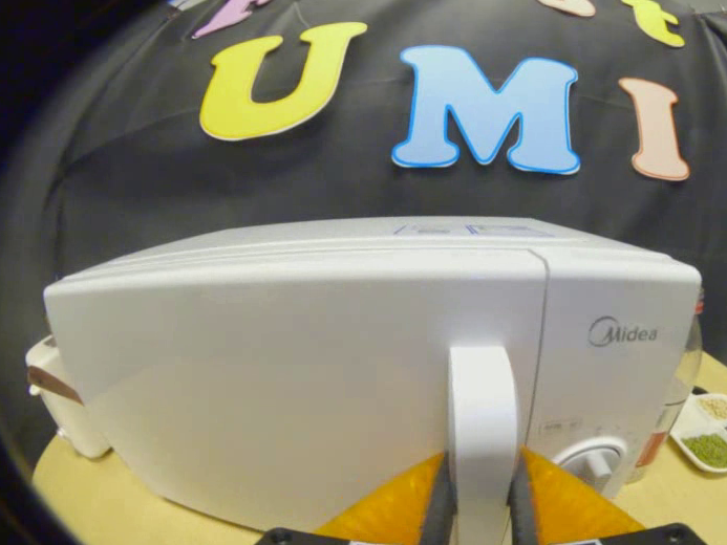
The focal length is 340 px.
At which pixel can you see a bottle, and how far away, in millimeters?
(685, 369), 153 millimeters

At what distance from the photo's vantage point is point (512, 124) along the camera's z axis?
0.543 metres

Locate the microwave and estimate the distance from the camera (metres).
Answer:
[309, 369], 0.121 metres

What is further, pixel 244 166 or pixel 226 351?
pixel 244 166

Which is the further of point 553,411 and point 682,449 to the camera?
point 682,449

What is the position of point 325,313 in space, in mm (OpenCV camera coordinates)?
(-13, 16, 114)

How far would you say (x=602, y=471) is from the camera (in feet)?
0.308

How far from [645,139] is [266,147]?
0.789 meters

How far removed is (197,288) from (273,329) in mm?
39

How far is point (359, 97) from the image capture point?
573mm

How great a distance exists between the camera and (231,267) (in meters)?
0.124

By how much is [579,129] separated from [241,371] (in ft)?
2.346

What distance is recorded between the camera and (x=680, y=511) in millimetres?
114

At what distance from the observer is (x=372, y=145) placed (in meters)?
0.592

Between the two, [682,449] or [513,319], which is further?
[682,449]

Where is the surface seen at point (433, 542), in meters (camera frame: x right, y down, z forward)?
(0.011, 0.082, 0.061)

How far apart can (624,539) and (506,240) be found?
0.457 ft

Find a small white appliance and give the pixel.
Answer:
(62, 409)

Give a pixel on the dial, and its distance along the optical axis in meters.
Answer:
(591, 459), 0.102 meters

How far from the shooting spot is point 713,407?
0.706 feet

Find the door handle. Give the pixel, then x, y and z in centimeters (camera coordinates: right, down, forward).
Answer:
(483, 448), at (3.3, 6.0, 8.3)

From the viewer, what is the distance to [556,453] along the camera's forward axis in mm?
110
